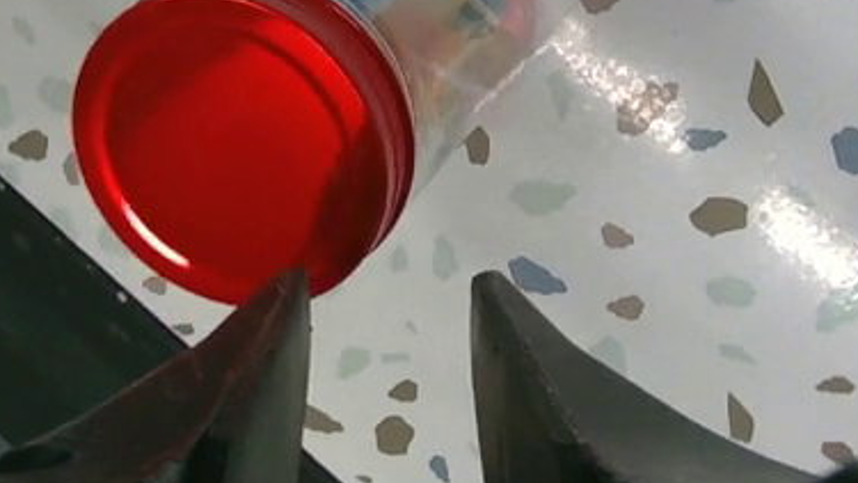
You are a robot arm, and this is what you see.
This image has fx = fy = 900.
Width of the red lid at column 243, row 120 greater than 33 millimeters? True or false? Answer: true
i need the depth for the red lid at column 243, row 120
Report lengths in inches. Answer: about 6.1 inches
